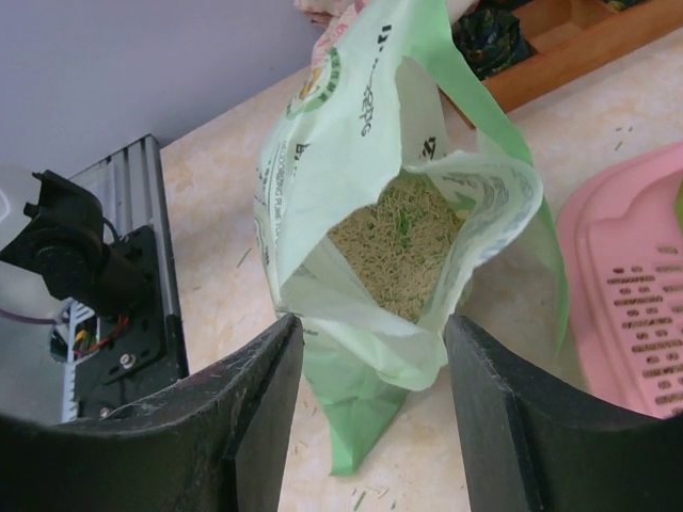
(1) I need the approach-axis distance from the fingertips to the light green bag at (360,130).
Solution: 103 millimetres.
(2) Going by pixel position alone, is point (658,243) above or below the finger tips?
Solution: Above.
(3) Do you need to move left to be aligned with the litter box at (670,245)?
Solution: No.
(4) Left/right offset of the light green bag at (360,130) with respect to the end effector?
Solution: Left by 10 millimetres.
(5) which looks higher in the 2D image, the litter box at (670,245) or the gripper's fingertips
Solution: The litter box at (670,245).
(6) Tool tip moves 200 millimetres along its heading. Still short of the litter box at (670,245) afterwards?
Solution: No.
